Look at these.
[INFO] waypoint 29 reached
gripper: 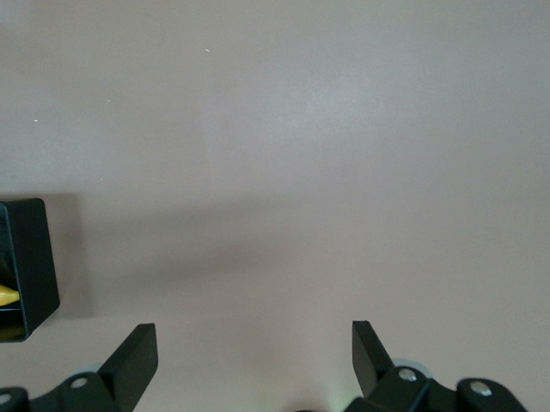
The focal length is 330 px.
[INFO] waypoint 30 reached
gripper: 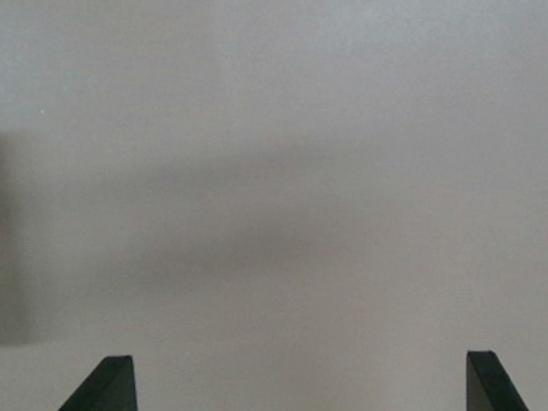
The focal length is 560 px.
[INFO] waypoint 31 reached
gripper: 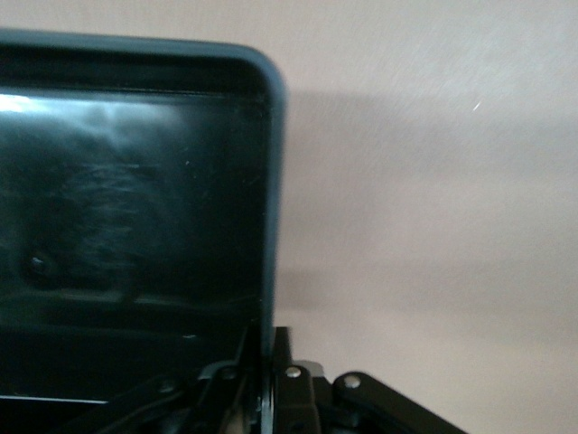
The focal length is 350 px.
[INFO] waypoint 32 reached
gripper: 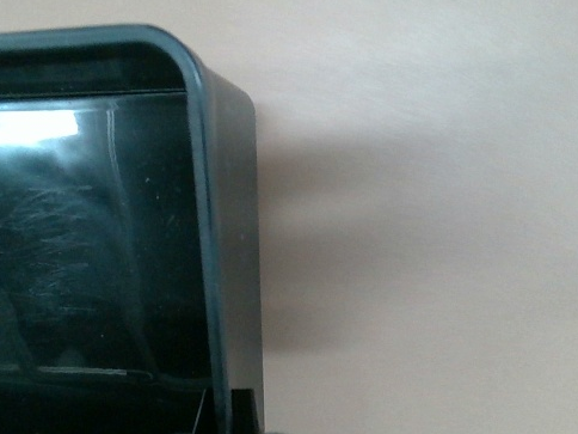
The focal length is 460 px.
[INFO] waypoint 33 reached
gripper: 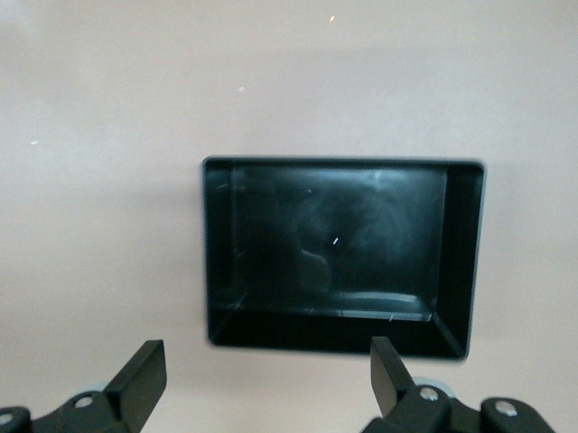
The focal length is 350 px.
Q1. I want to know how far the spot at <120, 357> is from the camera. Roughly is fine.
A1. 573 mm

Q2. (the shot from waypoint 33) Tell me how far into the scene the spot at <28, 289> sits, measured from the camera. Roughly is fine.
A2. 572 mm

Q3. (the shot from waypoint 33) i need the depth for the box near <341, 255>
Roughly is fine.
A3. 508 mm

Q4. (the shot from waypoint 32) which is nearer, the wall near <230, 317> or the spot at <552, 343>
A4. the wall near <230, 317>

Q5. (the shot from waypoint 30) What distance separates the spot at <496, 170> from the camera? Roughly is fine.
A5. 601 mm

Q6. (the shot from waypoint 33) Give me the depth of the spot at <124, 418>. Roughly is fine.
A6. 113 mm

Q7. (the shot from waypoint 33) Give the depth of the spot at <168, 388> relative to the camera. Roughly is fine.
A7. 572 mm

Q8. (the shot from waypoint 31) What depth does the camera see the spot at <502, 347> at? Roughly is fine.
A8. 242 mm

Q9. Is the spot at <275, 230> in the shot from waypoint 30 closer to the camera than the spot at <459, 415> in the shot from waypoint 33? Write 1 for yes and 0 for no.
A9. 0

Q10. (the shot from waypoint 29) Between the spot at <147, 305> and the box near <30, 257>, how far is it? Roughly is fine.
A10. 218 mm

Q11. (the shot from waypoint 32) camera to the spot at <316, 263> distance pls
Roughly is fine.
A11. 271 mm

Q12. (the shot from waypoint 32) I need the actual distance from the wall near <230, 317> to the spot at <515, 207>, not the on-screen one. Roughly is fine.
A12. 188 mm

